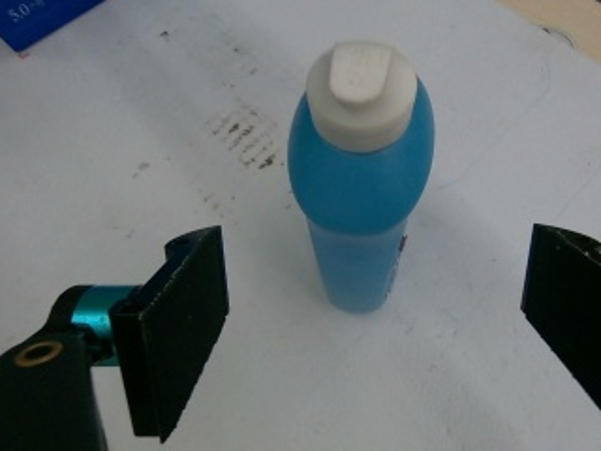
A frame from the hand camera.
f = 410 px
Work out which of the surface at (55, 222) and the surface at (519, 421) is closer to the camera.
the surface at (519, 421)
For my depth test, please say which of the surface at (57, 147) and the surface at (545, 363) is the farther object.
the surface at (57, 147)
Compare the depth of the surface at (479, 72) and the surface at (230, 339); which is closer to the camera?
the surface at (230, 339)
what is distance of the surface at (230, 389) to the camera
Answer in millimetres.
272 mm
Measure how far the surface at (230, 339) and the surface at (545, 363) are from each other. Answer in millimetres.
209 mm
